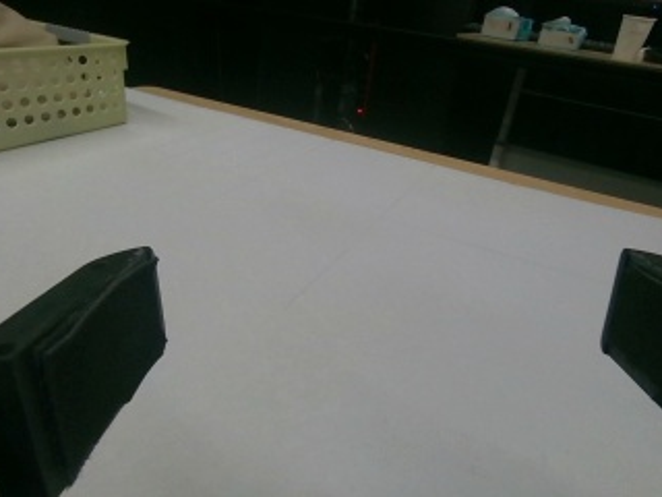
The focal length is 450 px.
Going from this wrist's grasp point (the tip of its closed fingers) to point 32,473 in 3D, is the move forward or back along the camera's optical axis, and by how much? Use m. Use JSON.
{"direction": "back", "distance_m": 0.056}

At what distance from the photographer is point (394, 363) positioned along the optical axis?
21.4 centimetres

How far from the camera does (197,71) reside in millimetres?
1503

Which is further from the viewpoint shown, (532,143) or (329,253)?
(532,143)

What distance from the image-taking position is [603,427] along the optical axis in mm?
191

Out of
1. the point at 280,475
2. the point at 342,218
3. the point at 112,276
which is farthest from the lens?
the point at 342,218

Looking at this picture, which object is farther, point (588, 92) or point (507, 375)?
point (588, 92)

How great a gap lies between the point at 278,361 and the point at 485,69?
5.146 ft

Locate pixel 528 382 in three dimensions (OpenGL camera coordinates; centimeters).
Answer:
(9.4, -6.3, -21.0)

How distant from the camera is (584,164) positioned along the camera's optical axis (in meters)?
1.528

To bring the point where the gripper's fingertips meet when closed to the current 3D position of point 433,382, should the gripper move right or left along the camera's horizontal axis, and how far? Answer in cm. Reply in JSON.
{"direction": "right", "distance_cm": 3.5}

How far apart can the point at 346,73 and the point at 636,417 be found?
6.360 feet

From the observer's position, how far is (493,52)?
1.026 m

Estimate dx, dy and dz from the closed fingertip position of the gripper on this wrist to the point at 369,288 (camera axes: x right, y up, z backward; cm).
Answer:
(1.0, -1.7, -15.3)

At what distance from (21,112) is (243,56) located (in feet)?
3.957

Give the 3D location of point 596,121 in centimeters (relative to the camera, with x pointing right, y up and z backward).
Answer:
(88.5, 42.4, -146.1)

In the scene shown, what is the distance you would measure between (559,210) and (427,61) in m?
1.399

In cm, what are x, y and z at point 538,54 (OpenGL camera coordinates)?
(47.2, 43.9, -100.0)

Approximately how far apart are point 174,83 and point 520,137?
119.6cm

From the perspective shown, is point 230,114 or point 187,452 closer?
point 187,452

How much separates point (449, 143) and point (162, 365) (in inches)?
63.99

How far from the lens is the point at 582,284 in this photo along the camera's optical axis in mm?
287

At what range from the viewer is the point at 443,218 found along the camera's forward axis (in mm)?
355

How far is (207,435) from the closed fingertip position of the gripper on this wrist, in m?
0.108

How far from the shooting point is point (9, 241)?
0.911 ft

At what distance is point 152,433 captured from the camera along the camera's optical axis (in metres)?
0.172

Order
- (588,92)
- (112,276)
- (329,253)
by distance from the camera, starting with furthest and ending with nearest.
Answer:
(588,92) > (329,253) > (112,276)
